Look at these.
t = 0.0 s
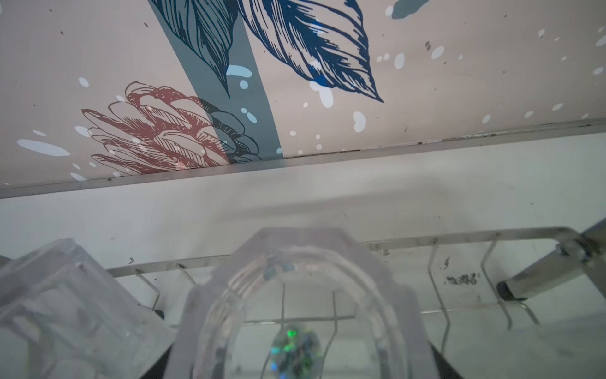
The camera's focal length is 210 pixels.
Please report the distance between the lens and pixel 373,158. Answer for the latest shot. I'd say 27.8 centimeters.
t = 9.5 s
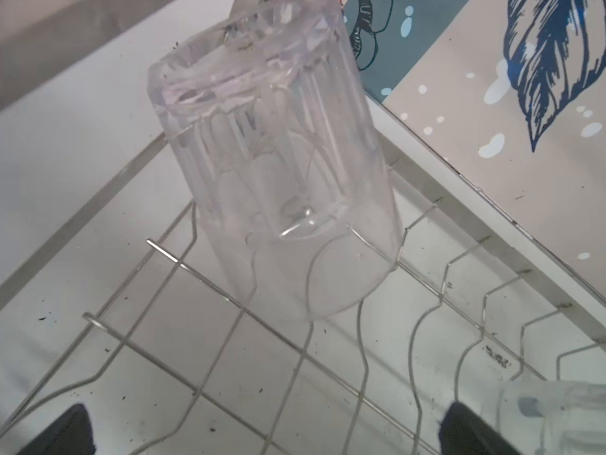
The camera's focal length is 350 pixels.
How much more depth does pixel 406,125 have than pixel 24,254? Pixel 406,125 sits 23.1 centimeters further back.
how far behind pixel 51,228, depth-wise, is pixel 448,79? It's 18.1 centimeters farther away.
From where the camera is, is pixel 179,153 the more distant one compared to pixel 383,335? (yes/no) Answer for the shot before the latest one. Yes
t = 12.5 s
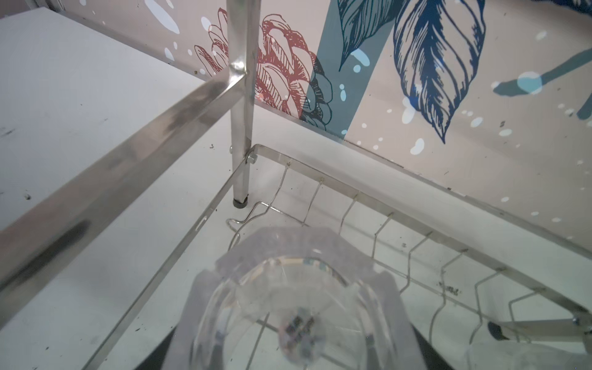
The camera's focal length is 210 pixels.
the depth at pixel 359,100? It's roughly 32.7 centimeters from the lens.
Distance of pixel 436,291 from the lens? About 23.3 centimeters from the camera.
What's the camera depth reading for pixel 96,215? The camera is 7.1 centimeters from pixel 96,215.
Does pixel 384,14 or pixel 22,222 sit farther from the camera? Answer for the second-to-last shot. Pixel 384,14, by depth.
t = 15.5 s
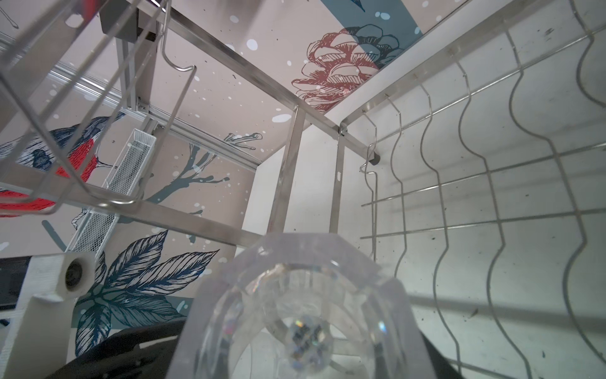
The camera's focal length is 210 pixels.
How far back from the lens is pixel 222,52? It's roughly 20.9 centimeters from the lens.
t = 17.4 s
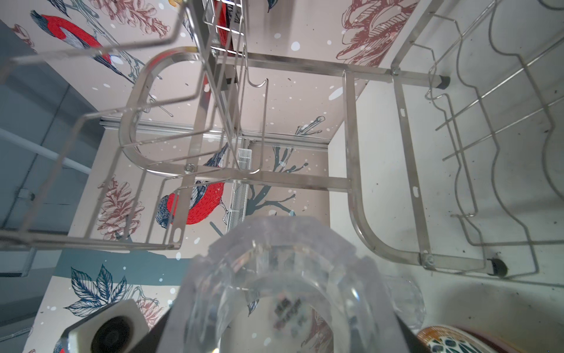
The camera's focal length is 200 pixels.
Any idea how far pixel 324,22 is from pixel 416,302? roughly 53.2 centimeters
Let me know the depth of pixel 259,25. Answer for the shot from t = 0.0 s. I'd say 21.3 centimeters.
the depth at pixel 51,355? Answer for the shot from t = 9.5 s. 15.5 centimeters.
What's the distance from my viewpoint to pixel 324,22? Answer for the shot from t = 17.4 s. Approximately 44.3 centimeters.
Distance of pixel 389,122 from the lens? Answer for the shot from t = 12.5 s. Depth: 33.0 centimeters.
